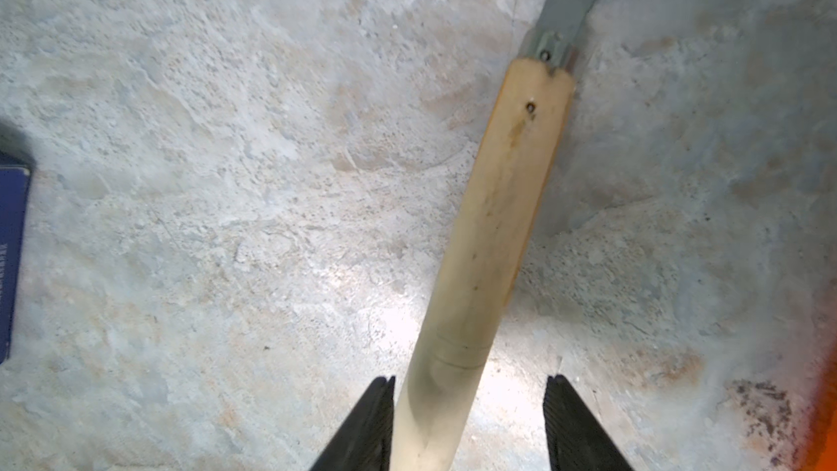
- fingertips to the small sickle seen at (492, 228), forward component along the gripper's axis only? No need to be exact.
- approx. 2 cm
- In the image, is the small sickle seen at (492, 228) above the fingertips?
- yes
